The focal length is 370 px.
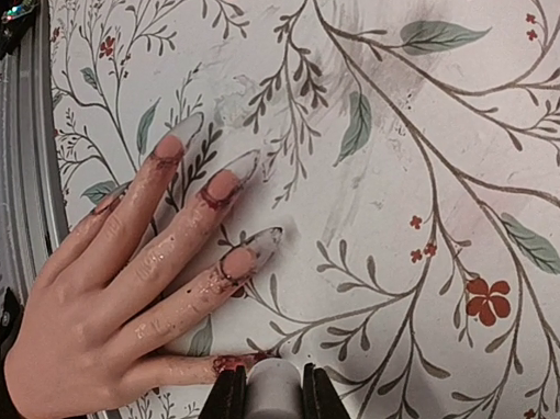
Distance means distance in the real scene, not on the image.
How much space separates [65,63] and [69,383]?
0.210 metres

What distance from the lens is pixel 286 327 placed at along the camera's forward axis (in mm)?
130

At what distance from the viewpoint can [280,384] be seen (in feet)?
0.286

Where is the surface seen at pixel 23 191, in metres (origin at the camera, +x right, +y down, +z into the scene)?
(-0.192, -0.012, 0.235)

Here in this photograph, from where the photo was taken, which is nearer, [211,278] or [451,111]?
[451,111]

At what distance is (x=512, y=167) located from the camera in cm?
9.9

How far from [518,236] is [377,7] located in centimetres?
9.4

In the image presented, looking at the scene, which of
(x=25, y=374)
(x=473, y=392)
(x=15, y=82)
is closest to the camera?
(x=473, y=392)

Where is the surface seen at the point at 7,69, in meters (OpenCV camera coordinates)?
(-0.264, -0.133, 0.277)

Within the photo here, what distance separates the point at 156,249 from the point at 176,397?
0.239 feet

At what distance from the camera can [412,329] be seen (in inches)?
4.34

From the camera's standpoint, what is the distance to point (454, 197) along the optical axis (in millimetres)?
108

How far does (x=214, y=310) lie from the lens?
0.475ft

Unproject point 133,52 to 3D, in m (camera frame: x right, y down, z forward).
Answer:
(-0.081, -0.087, 0.184)

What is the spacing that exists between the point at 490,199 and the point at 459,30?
59 millimetres

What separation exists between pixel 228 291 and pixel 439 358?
0.075 m

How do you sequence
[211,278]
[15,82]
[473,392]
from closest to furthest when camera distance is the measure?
1. [473,392]
2. [211,278]
3. [15,82]

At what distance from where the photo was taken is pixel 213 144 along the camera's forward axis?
151 millimetres

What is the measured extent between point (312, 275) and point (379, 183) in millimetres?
39

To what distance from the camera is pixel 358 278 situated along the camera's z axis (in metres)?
0.120

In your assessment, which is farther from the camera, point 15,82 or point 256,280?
point 15,82

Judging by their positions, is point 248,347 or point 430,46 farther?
point 248,347

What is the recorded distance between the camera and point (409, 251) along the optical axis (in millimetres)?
113
